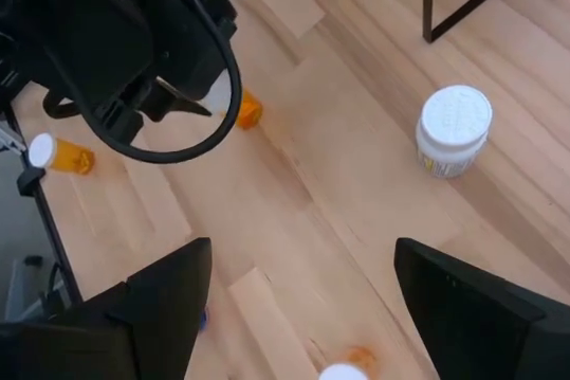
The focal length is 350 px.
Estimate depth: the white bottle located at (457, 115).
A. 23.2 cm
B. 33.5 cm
A.
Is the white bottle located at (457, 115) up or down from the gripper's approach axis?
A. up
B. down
A.
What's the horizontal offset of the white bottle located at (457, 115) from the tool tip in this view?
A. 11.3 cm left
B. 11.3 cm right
B.
